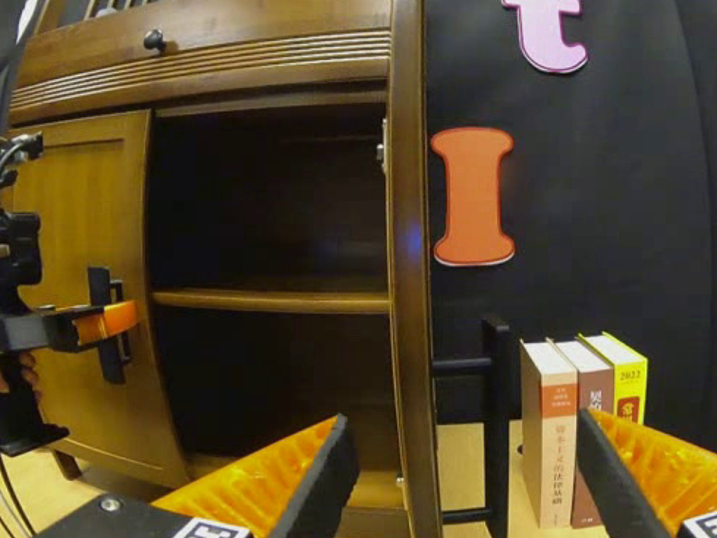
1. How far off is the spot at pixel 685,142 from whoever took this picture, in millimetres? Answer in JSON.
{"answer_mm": 811}
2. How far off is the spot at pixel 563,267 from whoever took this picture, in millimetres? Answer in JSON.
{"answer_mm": 905}
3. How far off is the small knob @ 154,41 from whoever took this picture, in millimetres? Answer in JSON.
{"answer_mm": 459}
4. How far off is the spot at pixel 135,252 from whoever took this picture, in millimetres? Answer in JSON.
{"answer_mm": 508}
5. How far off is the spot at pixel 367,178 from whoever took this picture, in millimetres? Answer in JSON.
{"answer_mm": 765}
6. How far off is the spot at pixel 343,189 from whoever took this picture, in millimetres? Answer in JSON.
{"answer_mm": 777}
